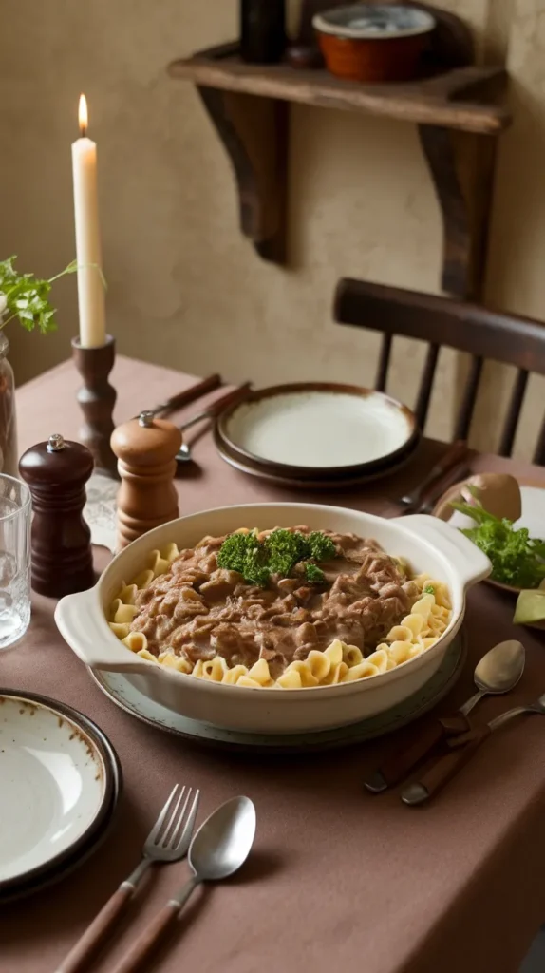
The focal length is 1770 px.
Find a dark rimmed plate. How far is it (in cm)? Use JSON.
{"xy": [288, 741], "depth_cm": 143.1}
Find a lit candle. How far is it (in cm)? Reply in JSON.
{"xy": [87, 238], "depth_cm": 171.9}
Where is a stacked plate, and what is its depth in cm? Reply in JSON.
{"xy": [318, 435], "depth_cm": 195.3}
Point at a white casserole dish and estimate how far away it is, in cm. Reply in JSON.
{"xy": [274, 704], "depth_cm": 138.6}
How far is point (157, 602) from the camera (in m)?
1.495
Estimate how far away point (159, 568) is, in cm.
157.4
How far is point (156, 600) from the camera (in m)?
1.497
